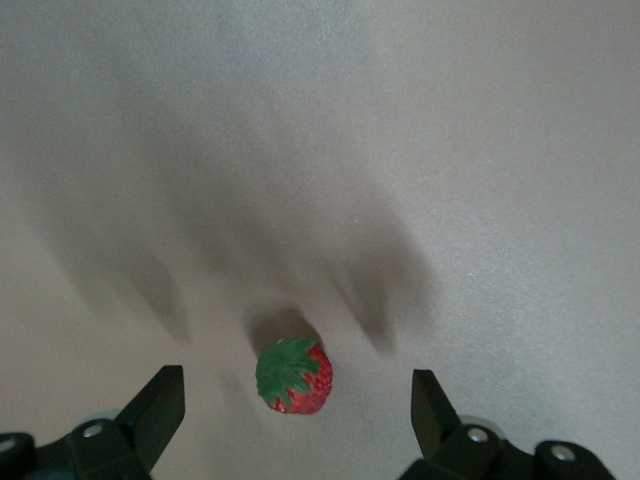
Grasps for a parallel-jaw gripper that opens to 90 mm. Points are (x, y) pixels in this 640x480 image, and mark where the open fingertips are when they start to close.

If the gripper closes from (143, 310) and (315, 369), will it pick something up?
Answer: No

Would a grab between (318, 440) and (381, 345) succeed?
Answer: No

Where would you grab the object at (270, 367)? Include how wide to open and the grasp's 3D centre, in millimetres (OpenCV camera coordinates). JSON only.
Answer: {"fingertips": [[237, 346], [358, 381]], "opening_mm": 54, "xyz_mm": [-11, 52, 167]}

